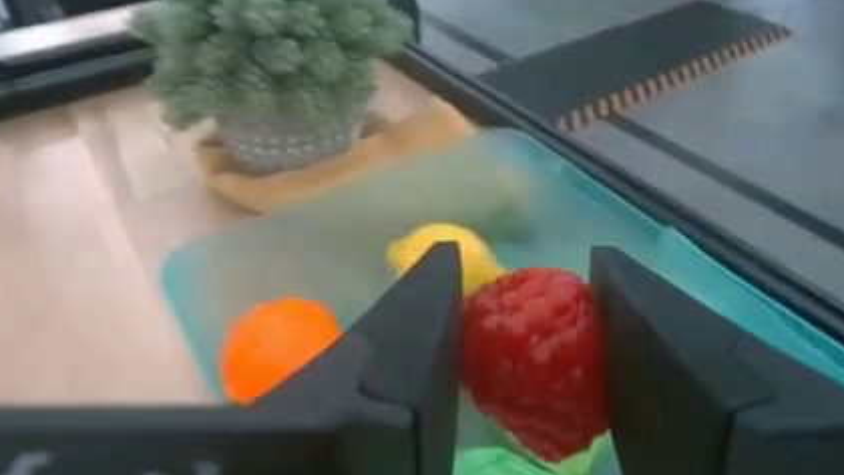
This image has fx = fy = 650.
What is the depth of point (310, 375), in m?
0.064
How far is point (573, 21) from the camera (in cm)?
311.3
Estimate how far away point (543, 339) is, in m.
0.091
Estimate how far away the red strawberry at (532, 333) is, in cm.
9.7
